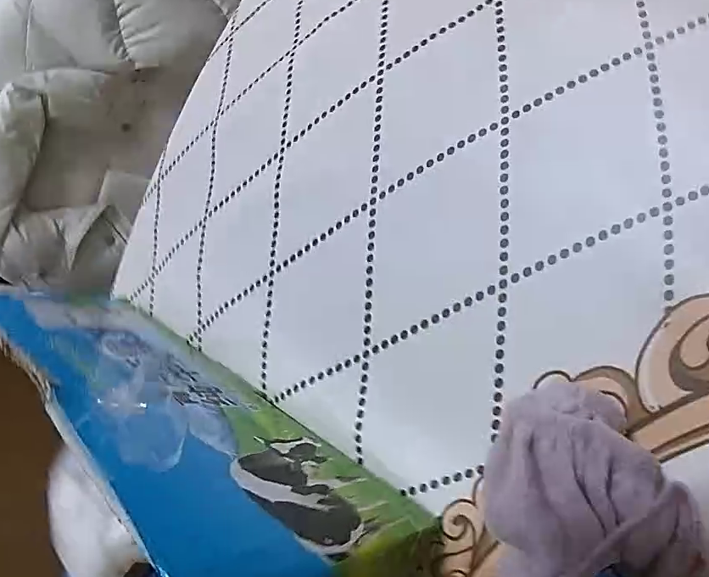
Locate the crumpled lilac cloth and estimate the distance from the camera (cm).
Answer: [579, 518], 11.0cm
